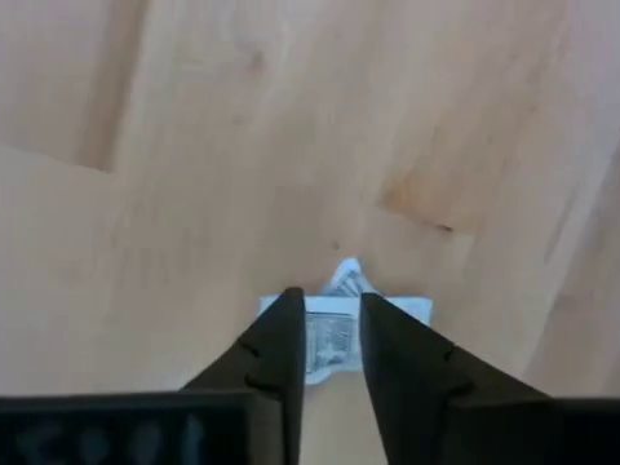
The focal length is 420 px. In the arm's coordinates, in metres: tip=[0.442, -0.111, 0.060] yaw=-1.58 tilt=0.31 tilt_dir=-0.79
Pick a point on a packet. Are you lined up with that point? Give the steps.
Packet: at (332, 339)
Spot straight below the gripper: (303, 275)
Offset right in the image ≈ 0.011 m
Offset up in the image ≈ -0.024 m
Image right, in the arm's axes = (cos(yaw), sin(yaw)) = (cos(-1.58), sin(-1.58)) = (-0.009, -1.000)
Image up, in the arm's axes = (-sin(yaw), cos(yaw)) = (1.000, -0.009)
Move = offset right × image right + offset up × image up = 0.011 × (-0.009, -1.000) + (-0.024) × (1.000, -0.009) = (-0.024, -0.011) m
Goal = tip + move = (0.442, -0.111) + (-0.024, -0.011) = (0.418, -0.122) m
Distance to move = √((-0.024)² + (-0.011)²) = 0.026 m
Lined up (within 0.02 m)? 0.026 ≥ 0.02, so no
